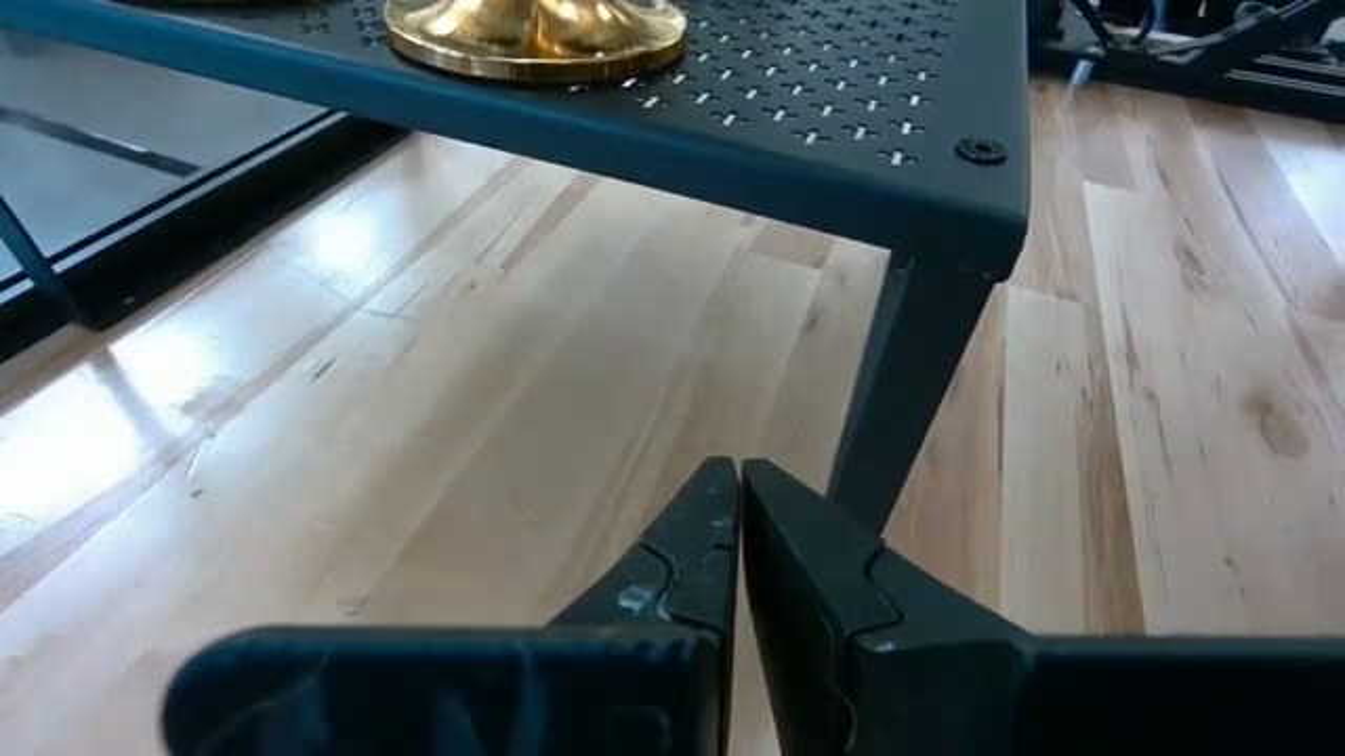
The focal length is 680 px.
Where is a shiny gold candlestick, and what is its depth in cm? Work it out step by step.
Position in the image: (520, 40)
Endpoints: (389, 42), (684, 42)
Apparent size = 684 − 389 = 295 px
Real size ≈ 6.0 cm
Distance from the camera = focal length × real size / apparent size = 680 × 6.0 / 295 = 13.8 cm
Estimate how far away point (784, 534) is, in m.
0.08
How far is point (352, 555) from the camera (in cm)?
20.5
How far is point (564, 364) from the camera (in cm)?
27.1
